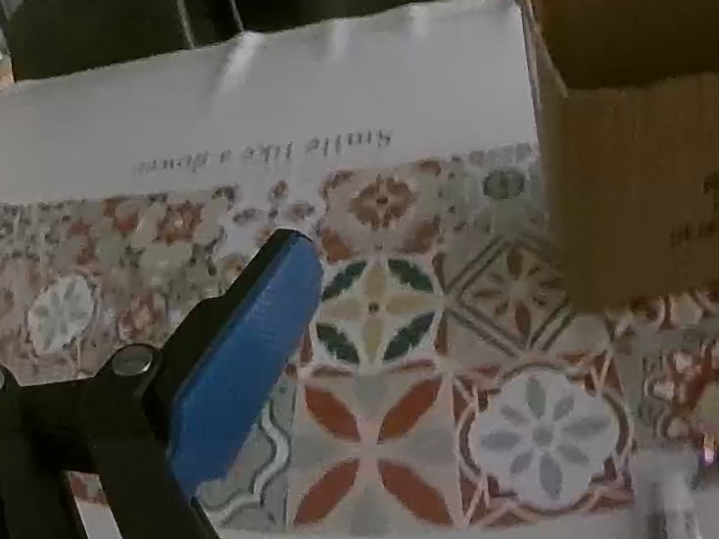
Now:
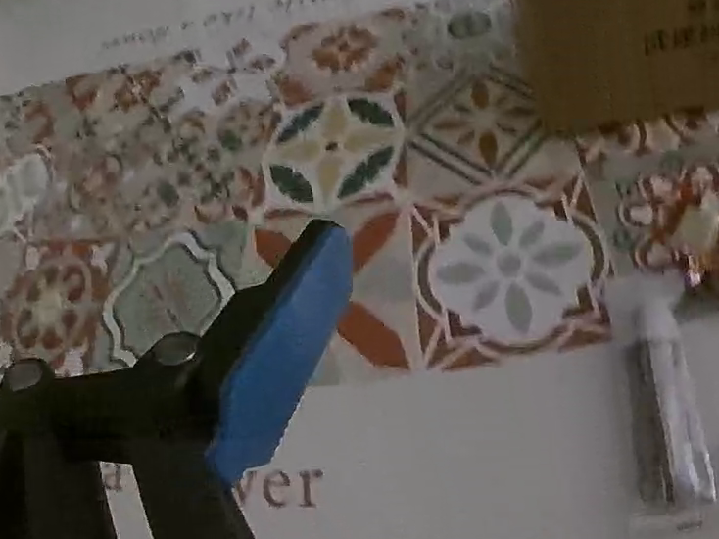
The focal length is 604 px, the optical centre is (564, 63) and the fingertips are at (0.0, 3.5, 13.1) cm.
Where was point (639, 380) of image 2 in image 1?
out of view
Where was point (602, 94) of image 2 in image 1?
[630, 281]
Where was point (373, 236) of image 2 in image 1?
[418, 402]
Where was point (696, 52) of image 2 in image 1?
out of view
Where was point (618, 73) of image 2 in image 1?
[646, 261]
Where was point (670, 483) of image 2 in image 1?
out of view
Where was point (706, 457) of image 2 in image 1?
out of view
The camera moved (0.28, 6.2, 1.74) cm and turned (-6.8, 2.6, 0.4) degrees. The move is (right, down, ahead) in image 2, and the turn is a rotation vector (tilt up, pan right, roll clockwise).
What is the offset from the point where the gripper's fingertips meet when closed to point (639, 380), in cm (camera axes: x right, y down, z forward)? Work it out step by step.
Match in image 1: out of view, so can't triangulate
Estimated depth ≈ 21.2 cm
Right of the camera ≈ 2.9 cm
Down from the camera ≈ 12.4 cm
From the fingertips = (right, down, depth) - fingertips = (2.9, 12.4, 21.2) - (0.0, 3.5, 13.1) = (2.9, 8.9, 8.1) cm
Would closing now pinch that exact spot? no
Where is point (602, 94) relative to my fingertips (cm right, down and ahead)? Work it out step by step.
Match in image 1: (630, 281)
Lens distortion: too large to triangulate
Estimated depth ≈ 30.6 cm
Right of the camera = (x - centre x) · depth / focal length = (602 - 564) · 30.6 / 604 = 1.9 cm
Down from the camera = (y - centre y) · depth / focal length = (94 - 63) · 30.6 / 604 = 1.6 cm
From the fingertips = (right, down, depth) - fingertips = (1.9, 1.6, 30.6) - (0.0, 3.5, 13.1) = (1.9, -1.9, 17.5) cm
Would closing now pinch that exact spot? no
